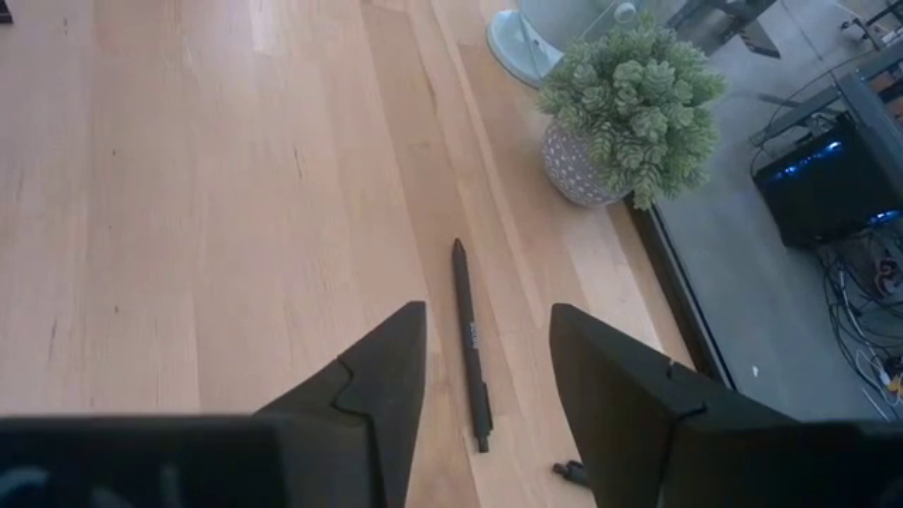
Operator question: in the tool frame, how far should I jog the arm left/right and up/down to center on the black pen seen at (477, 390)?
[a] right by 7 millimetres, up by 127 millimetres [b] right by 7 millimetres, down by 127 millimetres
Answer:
b
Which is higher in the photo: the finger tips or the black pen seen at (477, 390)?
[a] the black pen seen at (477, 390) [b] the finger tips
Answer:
b
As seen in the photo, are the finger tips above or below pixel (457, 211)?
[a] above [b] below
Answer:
b
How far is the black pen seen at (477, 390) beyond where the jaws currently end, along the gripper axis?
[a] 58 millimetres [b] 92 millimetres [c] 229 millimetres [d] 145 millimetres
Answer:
d
